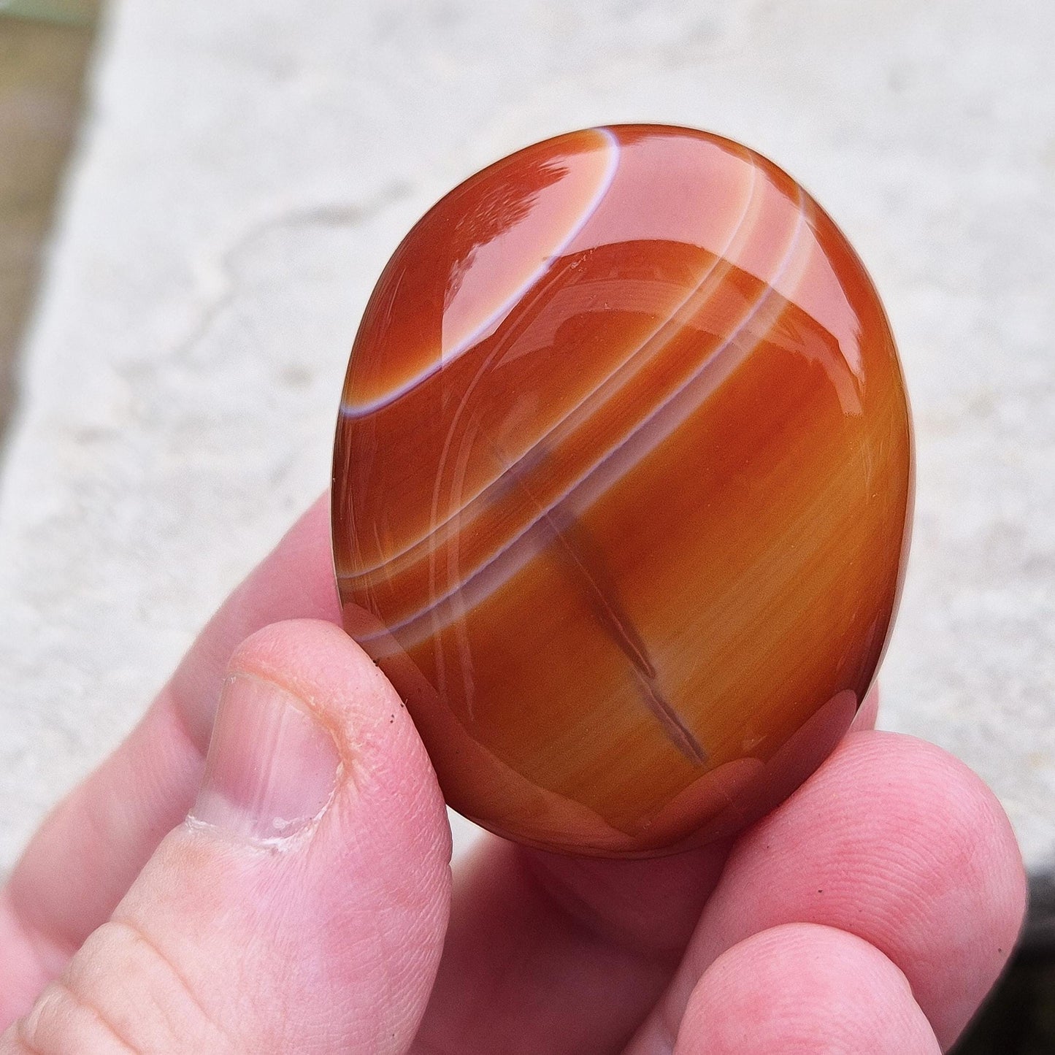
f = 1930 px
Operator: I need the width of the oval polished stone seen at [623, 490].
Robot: ~1.8 inches.
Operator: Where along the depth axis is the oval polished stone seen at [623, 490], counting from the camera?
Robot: ~5.9 inches.
